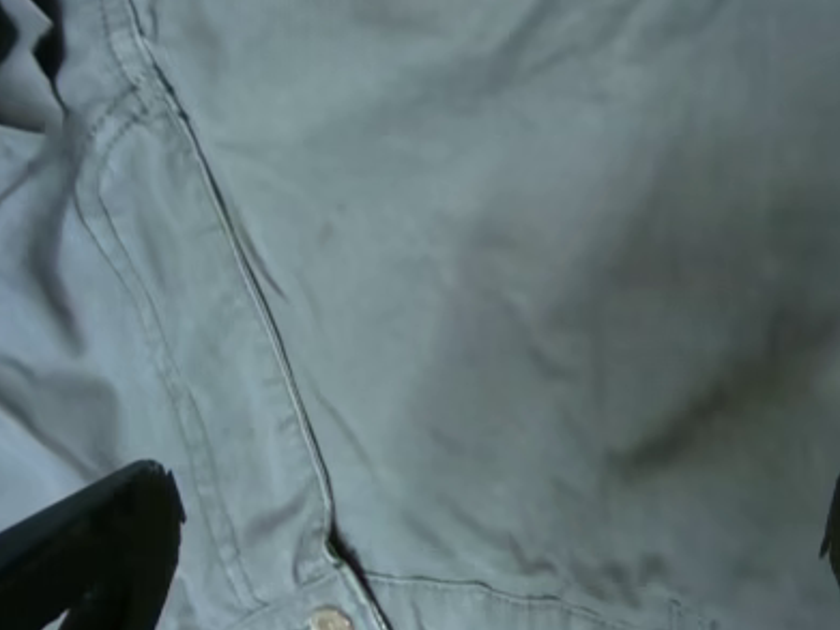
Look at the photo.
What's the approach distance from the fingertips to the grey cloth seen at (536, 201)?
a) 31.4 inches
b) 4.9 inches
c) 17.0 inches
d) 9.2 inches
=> b
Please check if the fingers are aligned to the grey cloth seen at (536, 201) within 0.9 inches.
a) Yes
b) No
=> a
